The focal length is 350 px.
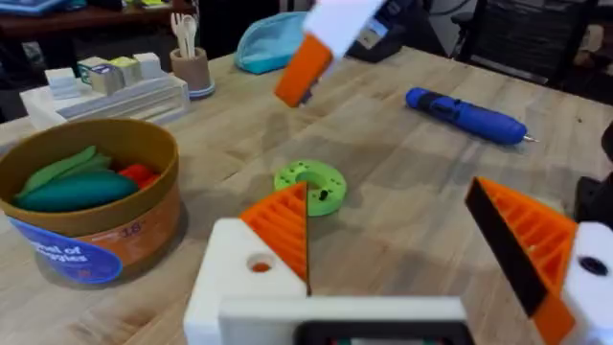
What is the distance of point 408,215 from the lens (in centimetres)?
42.1

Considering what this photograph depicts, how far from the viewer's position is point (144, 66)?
0.51 meters

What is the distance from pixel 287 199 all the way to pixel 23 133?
1.556ft

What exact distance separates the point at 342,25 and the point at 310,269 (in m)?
0.22

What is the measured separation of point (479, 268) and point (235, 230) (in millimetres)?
298

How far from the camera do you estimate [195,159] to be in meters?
0.47

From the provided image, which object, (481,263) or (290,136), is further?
(290,136)

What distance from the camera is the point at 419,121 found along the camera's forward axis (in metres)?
0.62

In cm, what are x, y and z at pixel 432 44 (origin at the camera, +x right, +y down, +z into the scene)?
(62.0, -63.4, 168.3)

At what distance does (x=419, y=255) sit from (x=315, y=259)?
11.3cm

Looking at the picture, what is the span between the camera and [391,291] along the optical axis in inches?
13.12

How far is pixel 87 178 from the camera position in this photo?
0.886 ft

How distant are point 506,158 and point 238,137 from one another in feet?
1.36

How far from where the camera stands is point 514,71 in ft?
5.22

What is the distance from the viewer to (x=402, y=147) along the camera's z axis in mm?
545

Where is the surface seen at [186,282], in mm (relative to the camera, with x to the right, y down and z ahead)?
(-107, 97, 319)

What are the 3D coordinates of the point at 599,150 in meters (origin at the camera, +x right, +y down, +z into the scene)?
(0.503, -0.043, 0.594)

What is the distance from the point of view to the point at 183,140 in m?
0.50

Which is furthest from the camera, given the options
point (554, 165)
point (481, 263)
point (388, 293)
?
point (554, 165)

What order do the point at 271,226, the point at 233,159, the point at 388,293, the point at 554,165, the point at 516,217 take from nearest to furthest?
the point at 516,217 < the point at 271,226 < the point at 388,293 < the point at 233,159 < the point at 554,165

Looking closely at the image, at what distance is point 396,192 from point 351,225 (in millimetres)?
94

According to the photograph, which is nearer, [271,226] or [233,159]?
[271,226]

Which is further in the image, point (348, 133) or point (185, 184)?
point (348, 133)
